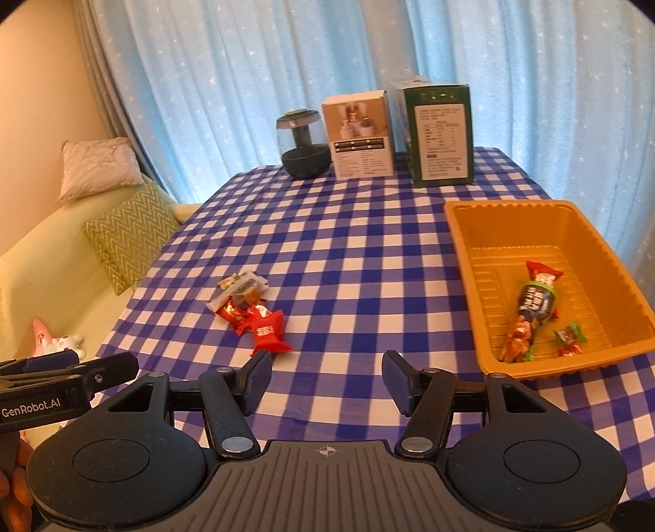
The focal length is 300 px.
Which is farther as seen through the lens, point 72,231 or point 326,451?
point 72,231

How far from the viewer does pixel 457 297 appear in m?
0.349

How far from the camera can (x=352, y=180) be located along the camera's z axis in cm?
66.0

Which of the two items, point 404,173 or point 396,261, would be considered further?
point 404,173

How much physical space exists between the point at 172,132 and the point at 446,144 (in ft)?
4.056

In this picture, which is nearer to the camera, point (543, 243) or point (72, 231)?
point (543, 243)

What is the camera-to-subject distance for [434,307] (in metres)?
0.347

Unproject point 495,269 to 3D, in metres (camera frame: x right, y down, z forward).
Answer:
(0.226, -0.018, 0.365)

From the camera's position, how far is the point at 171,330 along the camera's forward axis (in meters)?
0.410

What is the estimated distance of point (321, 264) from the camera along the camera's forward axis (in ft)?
1.485

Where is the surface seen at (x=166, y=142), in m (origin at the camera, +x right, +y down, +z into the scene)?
(-0.793, -0.697, 1.256)

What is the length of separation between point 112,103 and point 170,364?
5.257ft

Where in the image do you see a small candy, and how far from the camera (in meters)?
[569, 338], 0.246 meters

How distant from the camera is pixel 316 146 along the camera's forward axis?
713mm

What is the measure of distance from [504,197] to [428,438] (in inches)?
22.09

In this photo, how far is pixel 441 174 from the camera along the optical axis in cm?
54.8

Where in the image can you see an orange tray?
(463, 229)

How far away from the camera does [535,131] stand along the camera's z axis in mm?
655

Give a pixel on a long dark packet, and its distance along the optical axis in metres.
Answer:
(530,311), 0.268 metres

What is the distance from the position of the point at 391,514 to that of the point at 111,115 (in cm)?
190.6
